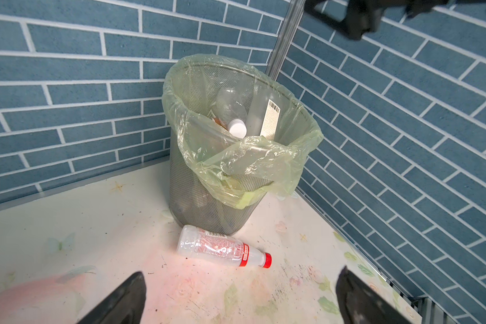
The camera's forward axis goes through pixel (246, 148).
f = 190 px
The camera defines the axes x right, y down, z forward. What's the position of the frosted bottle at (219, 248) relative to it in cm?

(-4.2, 15.4, 39.2)

